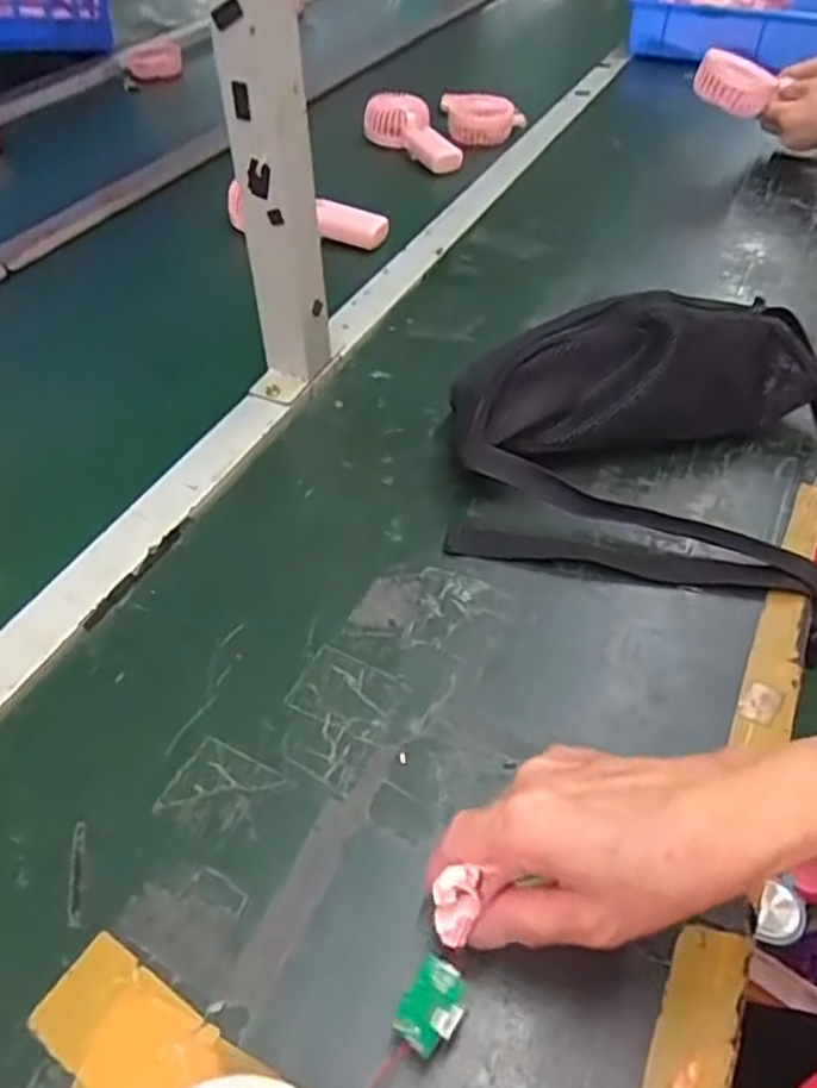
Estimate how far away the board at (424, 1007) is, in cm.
30.2
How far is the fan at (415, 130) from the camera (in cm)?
96.2
